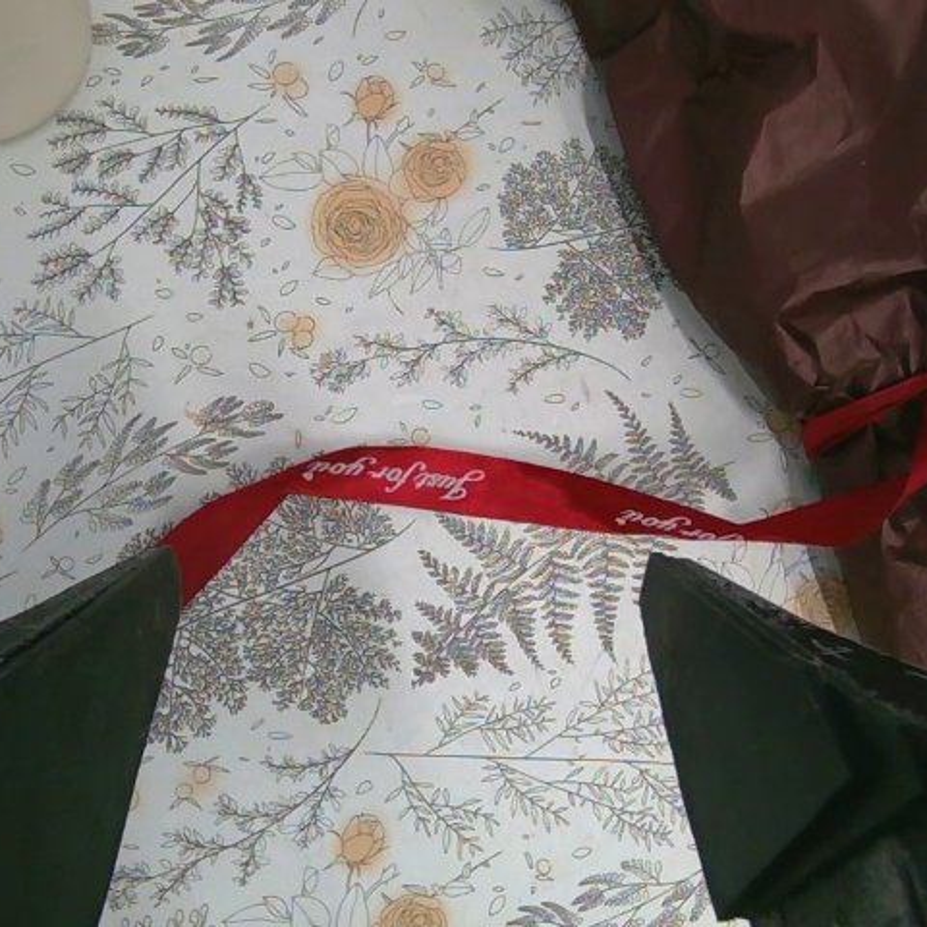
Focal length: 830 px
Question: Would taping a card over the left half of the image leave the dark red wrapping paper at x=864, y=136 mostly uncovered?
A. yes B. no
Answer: A.

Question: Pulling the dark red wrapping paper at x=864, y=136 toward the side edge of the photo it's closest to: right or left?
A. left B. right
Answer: B.

